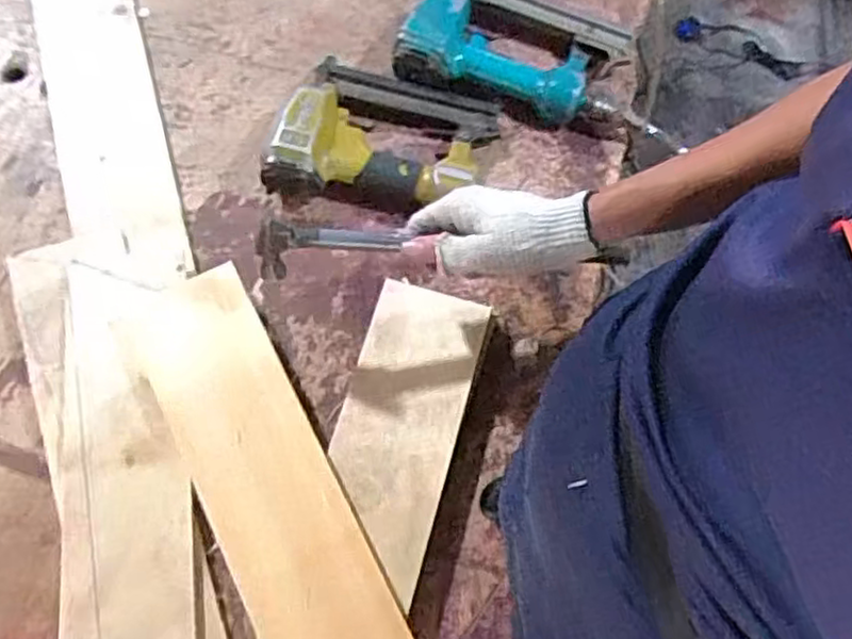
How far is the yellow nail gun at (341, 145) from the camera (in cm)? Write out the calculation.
Edges: (277, 121), (478, 178)
Physical span ~ 20.0 cm
Span in the image = sqrt((478 - 277)**2 + (178 - 121)**2) = 209 px
Focal length ~ 740 px
Depth = focal length * physical span / span in the image = 740 * 20.0 / 209 = 70.8 cm
